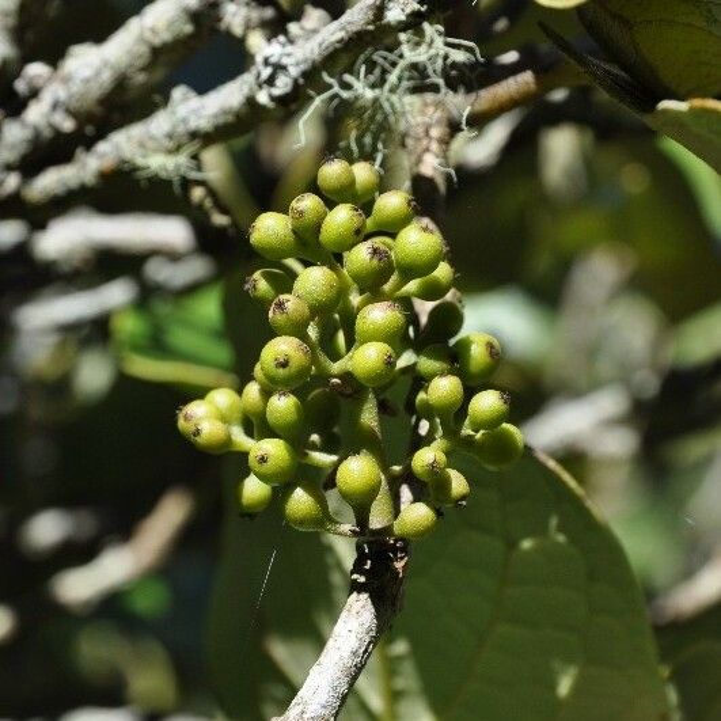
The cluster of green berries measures 4.0 centimeters across.
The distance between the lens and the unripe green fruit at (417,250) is 25.0 centimeters.
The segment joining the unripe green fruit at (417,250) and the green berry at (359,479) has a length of 3.0 centimeters.
